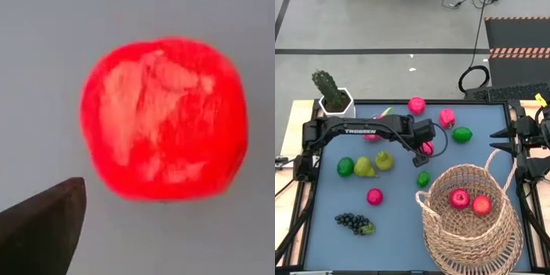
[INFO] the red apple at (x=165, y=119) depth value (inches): 4.9
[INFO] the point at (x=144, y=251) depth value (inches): 7.8
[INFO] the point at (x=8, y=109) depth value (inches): 8.2
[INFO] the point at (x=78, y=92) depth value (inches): 8.0
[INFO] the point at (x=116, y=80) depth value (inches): 5.1
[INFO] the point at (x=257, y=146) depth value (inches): 7.5
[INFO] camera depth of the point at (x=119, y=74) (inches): 5.1
